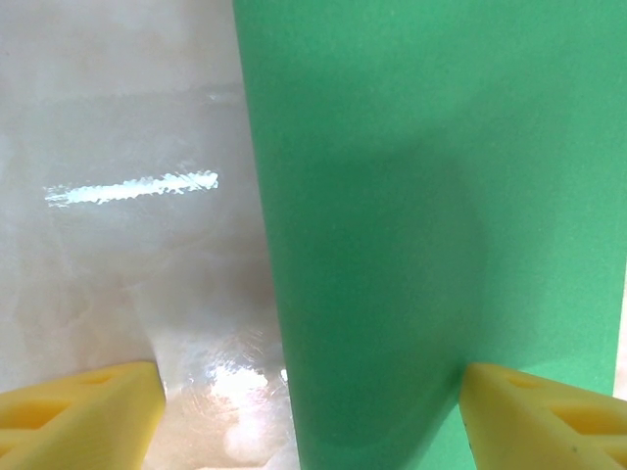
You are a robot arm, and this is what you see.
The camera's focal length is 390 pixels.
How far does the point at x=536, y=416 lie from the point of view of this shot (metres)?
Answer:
0.066 m.
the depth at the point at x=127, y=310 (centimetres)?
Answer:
8.6 cm.
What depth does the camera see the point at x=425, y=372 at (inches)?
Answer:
3.5 in.
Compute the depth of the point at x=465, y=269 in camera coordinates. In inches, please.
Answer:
3.3 in.
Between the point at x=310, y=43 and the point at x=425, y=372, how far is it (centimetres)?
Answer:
7.5 cm.
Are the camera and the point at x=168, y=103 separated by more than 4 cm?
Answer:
Yes.
